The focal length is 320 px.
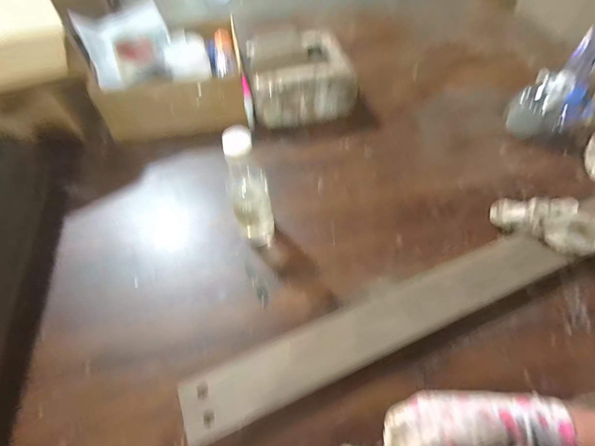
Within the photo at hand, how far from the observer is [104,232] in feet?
1.906

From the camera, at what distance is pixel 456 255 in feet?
1.808

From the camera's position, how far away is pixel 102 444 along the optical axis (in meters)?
0.419

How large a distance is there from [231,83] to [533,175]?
665 millimetres

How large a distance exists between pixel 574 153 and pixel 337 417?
0.724 meters

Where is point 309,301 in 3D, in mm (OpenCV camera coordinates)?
(19, 126, 517)

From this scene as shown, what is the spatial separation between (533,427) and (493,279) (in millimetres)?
264

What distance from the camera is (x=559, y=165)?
67.7cm

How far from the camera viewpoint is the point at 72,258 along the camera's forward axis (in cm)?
55.0

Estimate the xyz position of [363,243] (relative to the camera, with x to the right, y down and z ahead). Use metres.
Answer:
(0.118, 0.037, 0.573)

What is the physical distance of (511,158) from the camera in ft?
2.325

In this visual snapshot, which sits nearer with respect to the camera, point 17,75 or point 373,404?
point 373,404

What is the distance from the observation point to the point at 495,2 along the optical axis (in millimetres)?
1149

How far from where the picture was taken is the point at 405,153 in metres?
0.688

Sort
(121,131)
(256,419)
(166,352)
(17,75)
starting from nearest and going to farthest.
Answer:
1. (256,419)
2. (166,352)
3. (17,75)
4. (121,131)

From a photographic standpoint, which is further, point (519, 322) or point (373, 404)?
point (519, 322)

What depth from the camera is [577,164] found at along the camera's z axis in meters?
0.670

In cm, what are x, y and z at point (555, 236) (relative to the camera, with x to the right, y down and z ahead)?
(41.6, 2.1, 51.8)

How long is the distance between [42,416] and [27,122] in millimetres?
578

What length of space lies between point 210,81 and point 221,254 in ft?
1.258

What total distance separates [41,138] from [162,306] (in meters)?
0.517

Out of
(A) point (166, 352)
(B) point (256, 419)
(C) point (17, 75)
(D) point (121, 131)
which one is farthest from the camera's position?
(D) point (121, 131)

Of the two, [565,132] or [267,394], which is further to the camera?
[565,132]
